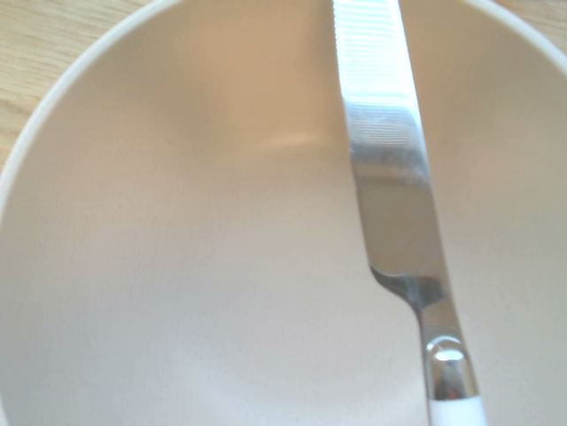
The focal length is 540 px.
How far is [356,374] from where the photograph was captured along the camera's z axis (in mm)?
198

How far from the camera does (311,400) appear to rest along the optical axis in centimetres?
19.6

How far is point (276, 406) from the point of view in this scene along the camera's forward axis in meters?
0.194

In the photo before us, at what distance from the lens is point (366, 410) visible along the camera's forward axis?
7.75 inches
